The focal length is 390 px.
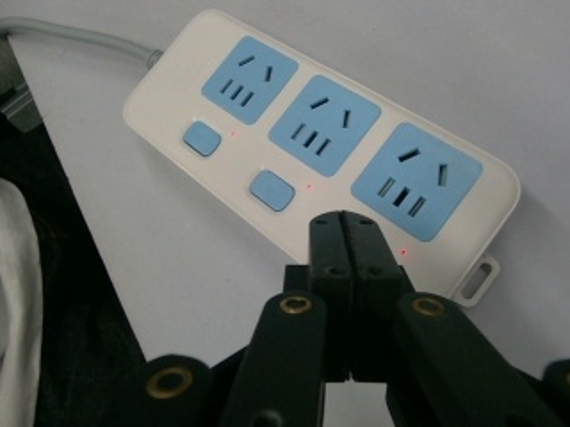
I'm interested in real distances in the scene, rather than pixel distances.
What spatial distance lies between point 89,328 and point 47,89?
185mm

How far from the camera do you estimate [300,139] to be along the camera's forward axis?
0.498ft

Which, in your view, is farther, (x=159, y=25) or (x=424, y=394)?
(x=159, y=25)

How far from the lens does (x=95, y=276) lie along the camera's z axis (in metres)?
0.341

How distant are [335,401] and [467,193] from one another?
93 millimetres

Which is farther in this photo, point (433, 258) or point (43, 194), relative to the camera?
point (43, 194)

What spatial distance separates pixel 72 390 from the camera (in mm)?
304

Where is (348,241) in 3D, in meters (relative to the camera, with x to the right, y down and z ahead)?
(0.014, 0.006, 0.087)

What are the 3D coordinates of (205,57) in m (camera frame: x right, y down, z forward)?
(-0.036, -0.072, 0.179)

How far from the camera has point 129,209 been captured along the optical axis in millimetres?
206

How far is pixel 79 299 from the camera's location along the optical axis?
1.089ft

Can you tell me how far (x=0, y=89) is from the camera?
1.500 m

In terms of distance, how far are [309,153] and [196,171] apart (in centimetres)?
4.9

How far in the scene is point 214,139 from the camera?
165 mm

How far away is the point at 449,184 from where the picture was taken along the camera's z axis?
0.426 feet

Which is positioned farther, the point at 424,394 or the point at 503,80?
the point at 503,80

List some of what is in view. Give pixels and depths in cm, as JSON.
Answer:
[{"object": "strip", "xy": [325, 134], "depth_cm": 14.9}]

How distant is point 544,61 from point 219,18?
0.145 meters
